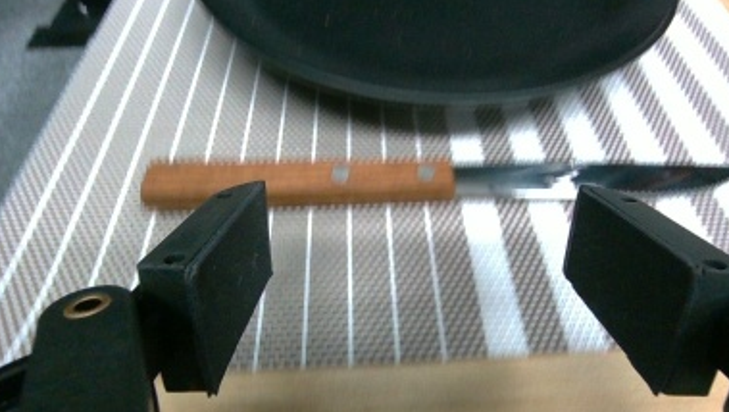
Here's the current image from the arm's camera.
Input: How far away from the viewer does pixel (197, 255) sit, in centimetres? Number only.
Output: 6.8
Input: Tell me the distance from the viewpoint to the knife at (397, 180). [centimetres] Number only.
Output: 13.3
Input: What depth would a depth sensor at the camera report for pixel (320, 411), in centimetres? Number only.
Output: 10.8
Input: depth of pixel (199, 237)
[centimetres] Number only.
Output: 7.3
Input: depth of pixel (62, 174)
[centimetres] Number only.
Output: 15.0
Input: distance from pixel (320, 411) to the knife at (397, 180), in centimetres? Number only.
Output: 6.9
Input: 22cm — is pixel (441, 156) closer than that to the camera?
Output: yes
